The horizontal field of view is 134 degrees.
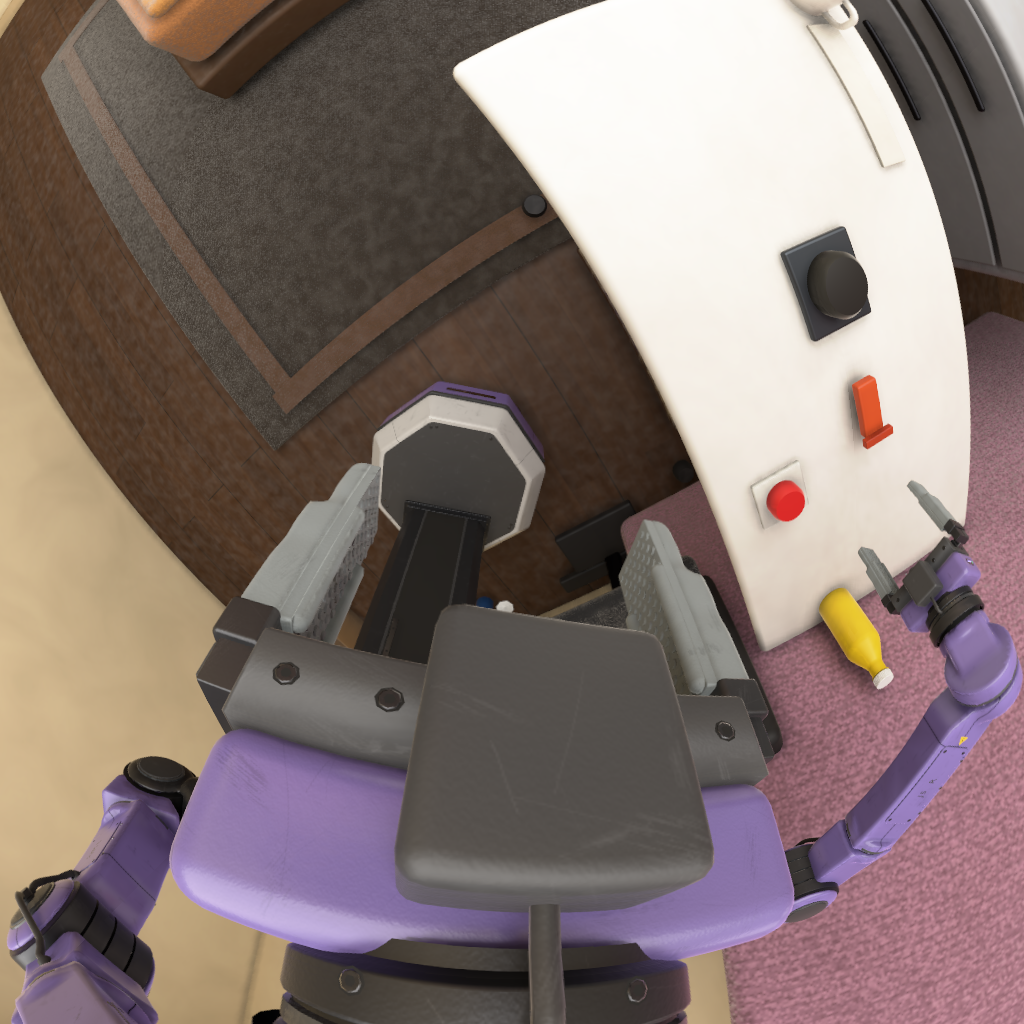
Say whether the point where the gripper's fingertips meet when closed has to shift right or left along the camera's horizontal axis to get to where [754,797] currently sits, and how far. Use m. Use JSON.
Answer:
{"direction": "right", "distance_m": 0.043}

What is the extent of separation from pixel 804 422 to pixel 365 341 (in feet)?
3.780

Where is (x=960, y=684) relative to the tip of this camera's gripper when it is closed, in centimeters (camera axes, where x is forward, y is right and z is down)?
(6.1, 40.0, 14.8)

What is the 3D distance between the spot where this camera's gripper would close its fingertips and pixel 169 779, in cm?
50.4

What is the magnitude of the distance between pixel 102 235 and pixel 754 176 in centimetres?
206.6

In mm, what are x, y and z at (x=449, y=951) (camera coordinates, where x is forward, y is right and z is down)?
(31, -7, 49)

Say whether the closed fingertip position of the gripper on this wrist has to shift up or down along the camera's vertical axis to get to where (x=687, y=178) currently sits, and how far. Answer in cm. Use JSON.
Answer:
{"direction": "up", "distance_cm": 39.0}

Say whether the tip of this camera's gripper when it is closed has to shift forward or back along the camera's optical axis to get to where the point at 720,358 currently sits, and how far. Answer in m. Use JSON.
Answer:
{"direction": "forward", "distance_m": 0.332}

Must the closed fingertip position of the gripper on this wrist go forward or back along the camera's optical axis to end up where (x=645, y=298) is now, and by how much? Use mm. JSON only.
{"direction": "forward", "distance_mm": 300}

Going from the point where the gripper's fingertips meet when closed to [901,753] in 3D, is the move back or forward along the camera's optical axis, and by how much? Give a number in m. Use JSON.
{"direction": "forward", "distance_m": 0.114}

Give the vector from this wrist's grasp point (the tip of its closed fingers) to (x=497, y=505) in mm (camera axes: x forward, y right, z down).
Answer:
(1062, -39, -23)

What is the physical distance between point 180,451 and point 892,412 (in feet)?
7.051

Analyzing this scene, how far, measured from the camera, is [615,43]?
0.284 metres

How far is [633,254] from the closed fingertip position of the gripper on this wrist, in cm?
43.0

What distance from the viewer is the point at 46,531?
1073 mm

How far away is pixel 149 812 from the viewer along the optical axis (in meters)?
0.252

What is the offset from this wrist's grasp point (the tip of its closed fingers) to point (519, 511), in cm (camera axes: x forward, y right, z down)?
(107.2, 2.3, -0.6)

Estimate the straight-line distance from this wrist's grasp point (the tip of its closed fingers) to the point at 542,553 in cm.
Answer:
146.8

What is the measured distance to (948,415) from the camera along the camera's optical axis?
1.612 ft

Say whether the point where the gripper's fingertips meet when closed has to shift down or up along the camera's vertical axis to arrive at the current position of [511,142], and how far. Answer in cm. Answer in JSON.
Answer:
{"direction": "up", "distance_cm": 42.0}
